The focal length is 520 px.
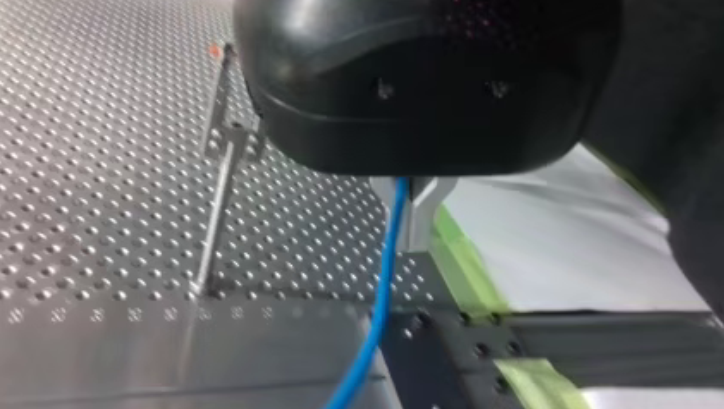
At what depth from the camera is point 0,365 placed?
26.2cm

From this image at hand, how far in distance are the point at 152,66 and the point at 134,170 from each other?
0.204 m

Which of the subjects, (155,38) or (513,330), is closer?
(513,330)

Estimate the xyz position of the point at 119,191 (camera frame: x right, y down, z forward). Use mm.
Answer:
(-181, -10, 394)

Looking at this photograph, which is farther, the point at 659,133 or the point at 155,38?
the point at 659,133

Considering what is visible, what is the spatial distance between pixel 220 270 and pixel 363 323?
4.16 inches

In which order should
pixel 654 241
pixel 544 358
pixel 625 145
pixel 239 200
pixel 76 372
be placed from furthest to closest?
pixel 625 145, pixel 654 241, pixel 239 200, pixel 544 358, pixel 76 372

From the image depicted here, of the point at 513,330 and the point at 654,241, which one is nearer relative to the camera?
the point at 513,330

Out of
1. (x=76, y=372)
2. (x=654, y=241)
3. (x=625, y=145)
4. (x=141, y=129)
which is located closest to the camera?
(x=76, y=372)

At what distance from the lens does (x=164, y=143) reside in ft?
1.524

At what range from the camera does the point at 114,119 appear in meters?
0.471

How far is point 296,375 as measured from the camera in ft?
1.021

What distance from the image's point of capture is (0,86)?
0.456 metres

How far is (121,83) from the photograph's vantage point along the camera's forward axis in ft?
1.728

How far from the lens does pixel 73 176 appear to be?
39.3cm

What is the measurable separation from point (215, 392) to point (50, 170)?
0.223 m

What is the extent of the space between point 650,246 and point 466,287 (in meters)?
0.315

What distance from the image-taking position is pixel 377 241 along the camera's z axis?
1.462ft

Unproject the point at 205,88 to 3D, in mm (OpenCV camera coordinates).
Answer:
(-170, -126, 575)

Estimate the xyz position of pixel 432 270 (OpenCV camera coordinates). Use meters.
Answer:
(0.059, 0.056, 0.437)

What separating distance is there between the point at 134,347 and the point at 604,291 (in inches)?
16.42

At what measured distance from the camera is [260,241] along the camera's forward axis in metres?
0.399

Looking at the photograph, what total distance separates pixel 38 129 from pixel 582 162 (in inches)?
26.97
